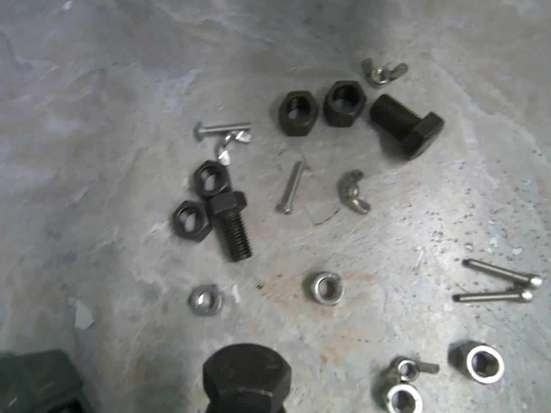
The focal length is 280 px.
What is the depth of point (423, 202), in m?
0.18
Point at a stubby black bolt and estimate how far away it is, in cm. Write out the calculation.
Location: (226, 205)
Edges: (223, 192), (245, 258)
Size in pixels = sqrt((245 - 223)**2 + (258 - 192)**2) = 70 px
True size ~ 4.2 cm
Distance = focal length * true size / size in pixels = 280 * 4.2 / 70 = 16.8 cm
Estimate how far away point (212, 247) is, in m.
0.19
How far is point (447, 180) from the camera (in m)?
0.18
